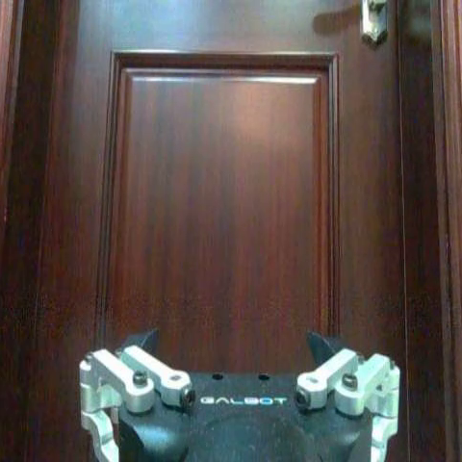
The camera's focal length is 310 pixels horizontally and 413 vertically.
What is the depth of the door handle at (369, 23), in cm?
57.0
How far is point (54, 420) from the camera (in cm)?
55.5
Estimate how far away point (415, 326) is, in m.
0.511
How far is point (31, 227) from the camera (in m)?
0.556
